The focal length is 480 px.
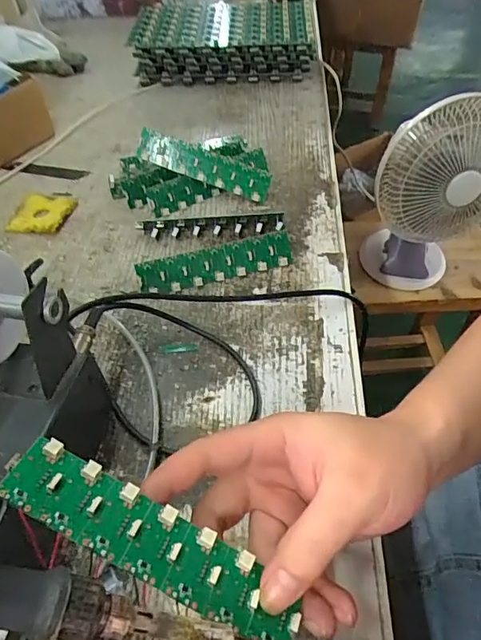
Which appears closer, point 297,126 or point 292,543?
point 292,543

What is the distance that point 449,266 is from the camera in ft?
2.823

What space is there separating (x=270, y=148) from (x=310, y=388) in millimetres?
319

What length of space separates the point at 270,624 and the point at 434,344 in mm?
1003

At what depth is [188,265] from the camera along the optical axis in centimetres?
41.6

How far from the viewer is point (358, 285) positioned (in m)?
0.841

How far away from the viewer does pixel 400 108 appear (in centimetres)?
190.2

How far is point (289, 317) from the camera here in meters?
0.395

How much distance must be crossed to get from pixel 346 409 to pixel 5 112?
475 millimetres

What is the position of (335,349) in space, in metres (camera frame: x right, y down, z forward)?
(0.074, 0.023, 0.374)

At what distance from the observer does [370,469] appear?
0.723 ft

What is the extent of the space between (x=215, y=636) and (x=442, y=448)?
0.467ft

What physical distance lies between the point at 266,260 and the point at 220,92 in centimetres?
32.5

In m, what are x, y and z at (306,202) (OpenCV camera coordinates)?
(0.067, -0.120, 0.491)

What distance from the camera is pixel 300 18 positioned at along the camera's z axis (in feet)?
2.081

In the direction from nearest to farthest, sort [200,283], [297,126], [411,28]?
[200,283] → [297,126] → [411,28]

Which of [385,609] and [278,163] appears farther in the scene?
[278,163]

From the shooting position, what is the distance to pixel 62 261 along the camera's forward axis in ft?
1.479

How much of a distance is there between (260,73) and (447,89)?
173.7 centimetres

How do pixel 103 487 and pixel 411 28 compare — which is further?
pixel 411 28

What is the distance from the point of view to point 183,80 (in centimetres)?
65.6

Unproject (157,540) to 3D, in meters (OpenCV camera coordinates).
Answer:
(-0.036, 0.096, 0.209)

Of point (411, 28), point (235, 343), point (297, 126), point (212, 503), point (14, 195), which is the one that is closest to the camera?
point (212, 503)
